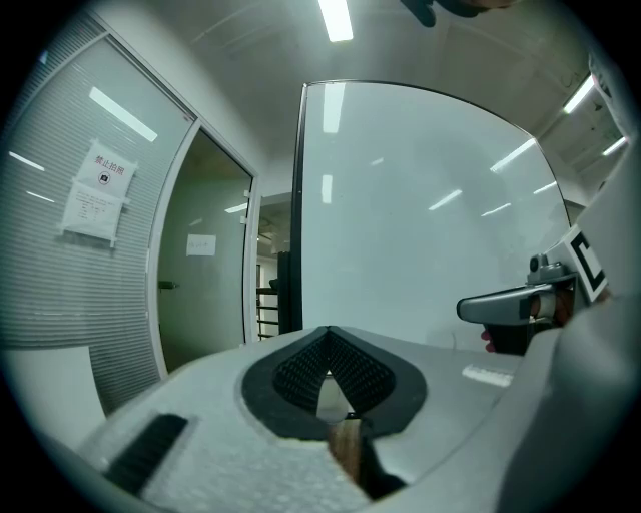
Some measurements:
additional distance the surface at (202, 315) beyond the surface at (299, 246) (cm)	76.4
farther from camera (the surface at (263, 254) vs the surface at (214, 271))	surface at (263, 254)
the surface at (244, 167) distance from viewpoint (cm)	144.2
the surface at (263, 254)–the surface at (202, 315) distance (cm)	119.6
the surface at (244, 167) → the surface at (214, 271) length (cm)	115.5
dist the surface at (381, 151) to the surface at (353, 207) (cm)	14.9
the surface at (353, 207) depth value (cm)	25.8
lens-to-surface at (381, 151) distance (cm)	26.9
